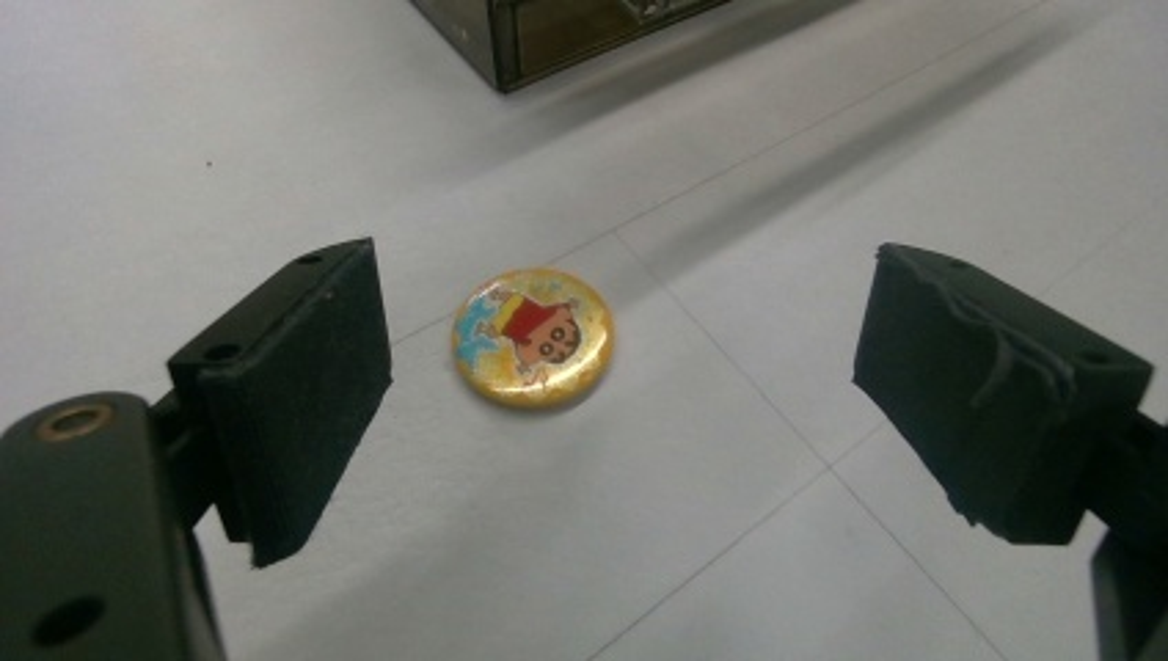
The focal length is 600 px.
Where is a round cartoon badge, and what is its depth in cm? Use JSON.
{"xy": [533, 323], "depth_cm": 16.3}
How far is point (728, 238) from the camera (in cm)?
18.9
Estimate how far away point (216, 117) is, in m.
0.211
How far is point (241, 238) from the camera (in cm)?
18.3
